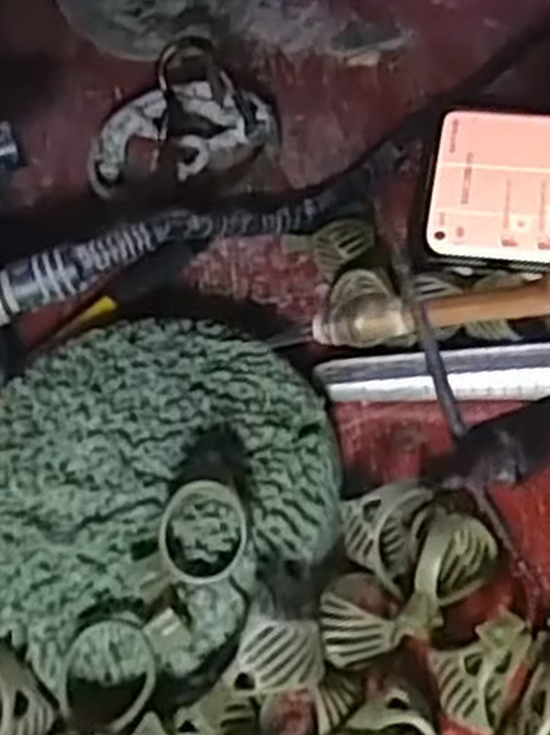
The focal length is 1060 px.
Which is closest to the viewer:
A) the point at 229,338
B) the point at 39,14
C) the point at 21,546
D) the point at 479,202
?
the point at 21,546

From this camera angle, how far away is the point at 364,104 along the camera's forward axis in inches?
15.96

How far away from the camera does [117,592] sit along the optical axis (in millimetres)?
278

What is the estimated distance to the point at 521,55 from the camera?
406 mm

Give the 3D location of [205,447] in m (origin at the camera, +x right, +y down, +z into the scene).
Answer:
(-0.018, 0.020, 0.294)

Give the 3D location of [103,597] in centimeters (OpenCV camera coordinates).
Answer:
(-4.1, 5.4, 27.8)

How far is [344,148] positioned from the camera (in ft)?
1.290

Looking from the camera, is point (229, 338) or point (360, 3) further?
point (360, 3)

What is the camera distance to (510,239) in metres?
0.341

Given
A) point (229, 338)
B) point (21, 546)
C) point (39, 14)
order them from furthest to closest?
point (39, 14)
point (229, 338)
point (21, 546)

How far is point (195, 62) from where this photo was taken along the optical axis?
402mm

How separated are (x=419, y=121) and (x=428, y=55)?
4.3cm

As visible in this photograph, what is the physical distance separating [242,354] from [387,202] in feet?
0.306

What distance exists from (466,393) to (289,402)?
5.4cm

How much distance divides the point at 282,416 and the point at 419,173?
12.5 cm

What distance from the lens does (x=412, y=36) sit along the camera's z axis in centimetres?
42.5

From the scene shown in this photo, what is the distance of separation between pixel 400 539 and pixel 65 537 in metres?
0.087

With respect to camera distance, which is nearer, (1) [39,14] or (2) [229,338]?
(2) [229,338]

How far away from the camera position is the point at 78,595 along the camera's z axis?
0.914 ft

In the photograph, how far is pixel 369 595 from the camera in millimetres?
290

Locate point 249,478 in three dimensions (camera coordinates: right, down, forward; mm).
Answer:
(-6, 28, 289)

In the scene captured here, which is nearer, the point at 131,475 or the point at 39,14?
the point at 131,475

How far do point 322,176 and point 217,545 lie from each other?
157 mm
